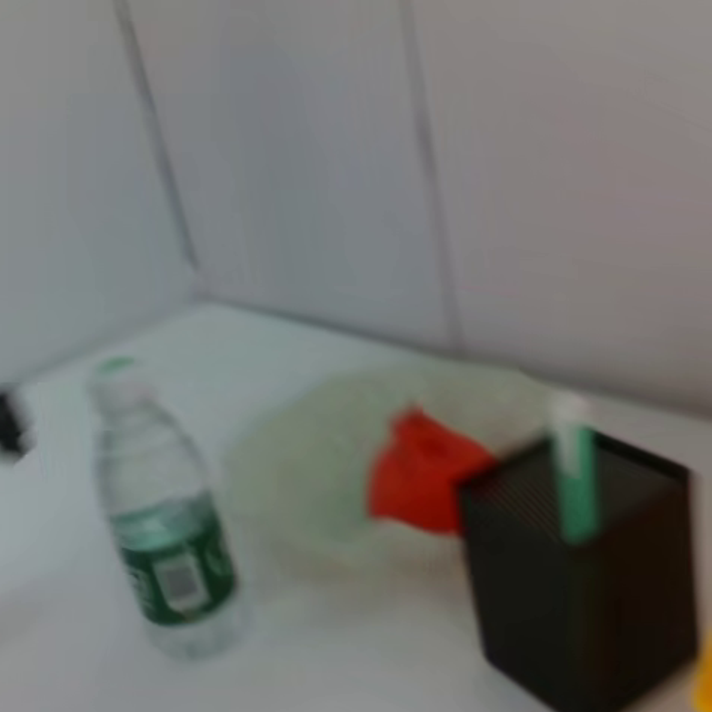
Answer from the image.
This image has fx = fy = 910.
Would the bottle at x=151, y=470 be in the half of this photo touching the neighbouring image if the neighbour went on the left? Yes
Swinging the camera to the right, is the pen holder at x=586, y=622 lost from view later or earlier than the middle of the current shot? Later
